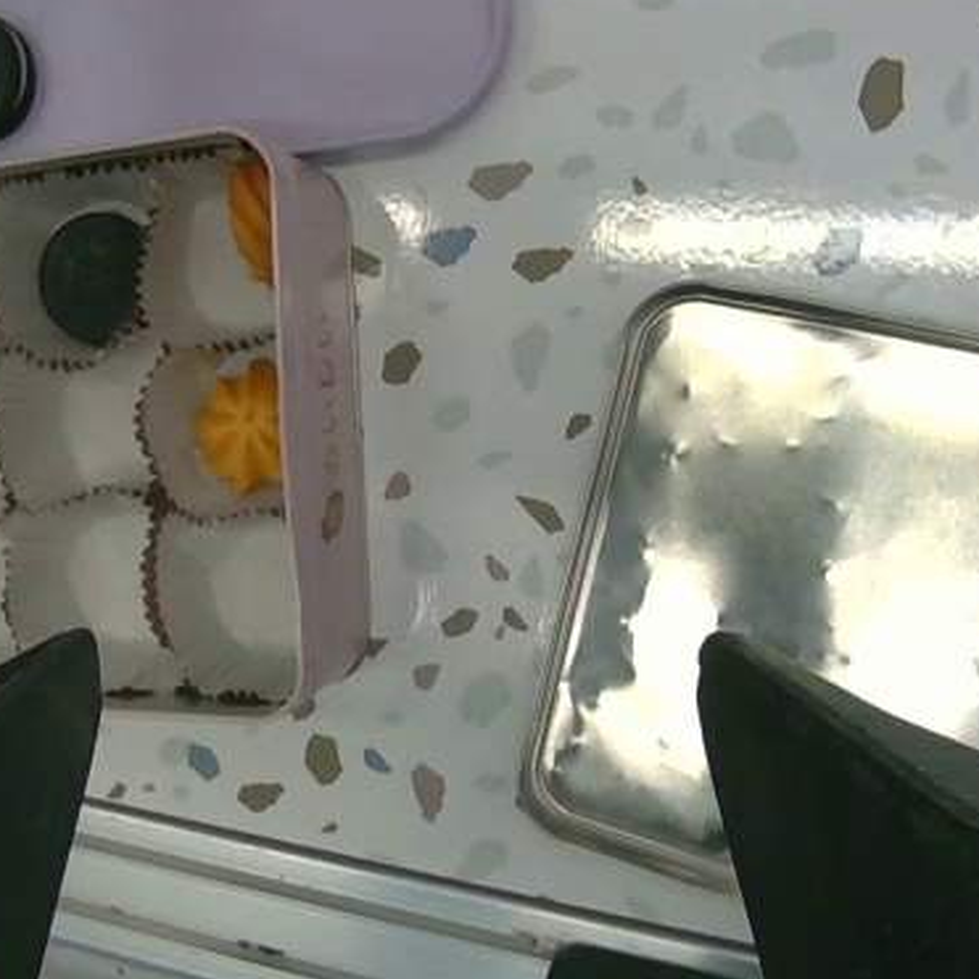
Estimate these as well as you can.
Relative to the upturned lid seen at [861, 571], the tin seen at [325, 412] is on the left in the image.
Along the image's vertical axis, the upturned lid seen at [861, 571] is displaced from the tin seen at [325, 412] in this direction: down.
